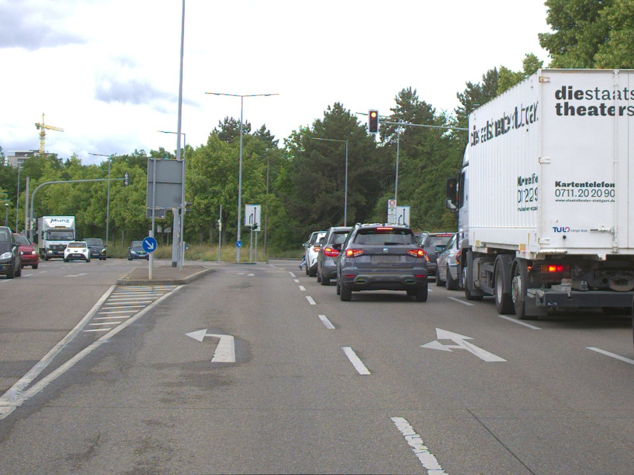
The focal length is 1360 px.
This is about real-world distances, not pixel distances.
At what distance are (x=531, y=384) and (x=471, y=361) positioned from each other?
7.23 ft

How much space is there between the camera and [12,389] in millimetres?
12066

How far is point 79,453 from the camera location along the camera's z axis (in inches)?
346

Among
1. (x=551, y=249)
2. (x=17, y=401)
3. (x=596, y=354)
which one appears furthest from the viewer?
(x=551, y=249)

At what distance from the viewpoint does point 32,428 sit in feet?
32.3

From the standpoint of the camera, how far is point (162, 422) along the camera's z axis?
1014cm

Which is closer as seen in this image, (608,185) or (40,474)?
(40,474)

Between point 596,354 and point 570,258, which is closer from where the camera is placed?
point 596,354

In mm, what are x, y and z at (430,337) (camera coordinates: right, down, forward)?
(1510, 1326, 18059)

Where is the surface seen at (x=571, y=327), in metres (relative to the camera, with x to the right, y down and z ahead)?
(3.77, 1.33, 20.18)

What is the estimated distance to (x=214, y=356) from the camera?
15200 mm

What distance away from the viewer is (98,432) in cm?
960

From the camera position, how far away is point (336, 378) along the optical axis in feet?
43.4

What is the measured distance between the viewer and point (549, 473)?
8253 mm

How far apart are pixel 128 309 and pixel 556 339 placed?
873 cm

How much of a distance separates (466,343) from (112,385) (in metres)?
6.09

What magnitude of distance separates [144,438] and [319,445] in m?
1.21

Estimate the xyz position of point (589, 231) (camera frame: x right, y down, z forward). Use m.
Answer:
(3.83, -0.09, 19.15)

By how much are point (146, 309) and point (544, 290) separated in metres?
7.31

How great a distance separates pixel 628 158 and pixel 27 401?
10757 mm

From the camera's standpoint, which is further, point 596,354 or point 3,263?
point 3,263

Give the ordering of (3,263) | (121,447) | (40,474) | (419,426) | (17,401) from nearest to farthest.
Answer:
1. (40,474)
2. (121,447)
3. (419,426)
4. (17,401)
5. (3,263)

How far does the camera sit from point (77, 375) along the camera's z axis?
13.2 m
